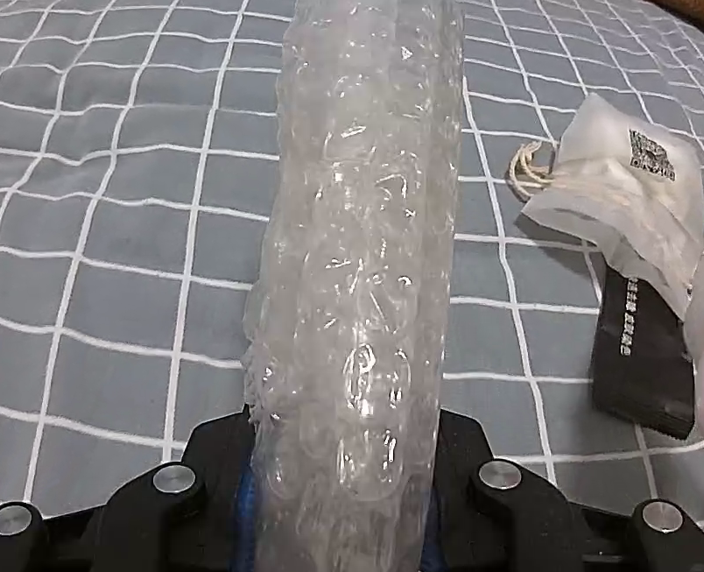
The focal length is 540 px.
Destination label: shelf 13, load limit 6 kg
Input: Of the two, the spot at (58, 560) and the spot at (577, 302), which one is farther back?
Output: The more distant is the spot at (577, 302).
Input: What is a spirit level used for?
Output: It is used to check whether a surface is level or upright.
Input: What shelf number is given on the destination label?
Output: The label gives shelf 13.
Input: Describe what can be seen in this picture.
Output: A black gripper is around a long bubble-wrapped item over grey fabric with white grid lines, with some small packaging off to the right.
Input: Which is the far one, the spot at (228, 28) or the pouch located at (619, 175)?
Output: That would be the spot at (228, 28).
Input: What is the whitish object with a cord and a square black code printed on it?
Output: It is a small drawstring pouch.
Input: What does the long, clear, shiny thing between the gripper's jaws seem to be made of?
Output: It seems to be made of clear plastic.
